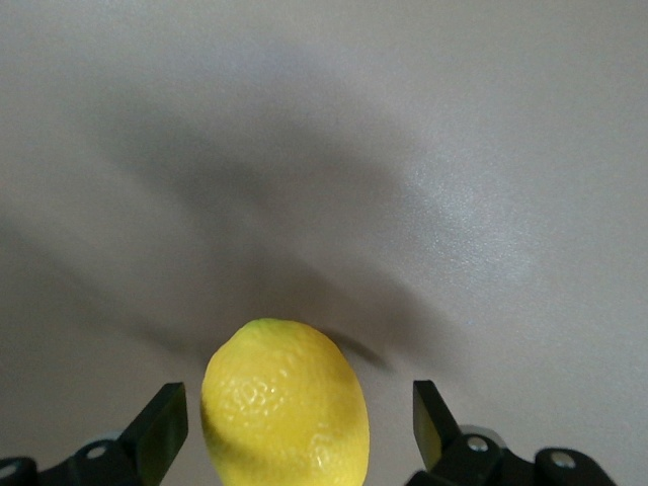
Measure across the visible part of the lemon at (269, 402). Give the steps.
Real size ≈ 5.9 cm
Edge pixels: (201, 402), (365, 402)
Apparent size = 365 - 201 = 164 px
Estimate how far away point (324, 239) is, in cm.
16.9
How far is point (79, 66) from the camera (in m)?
0.165
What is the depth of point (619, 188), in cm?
15.8
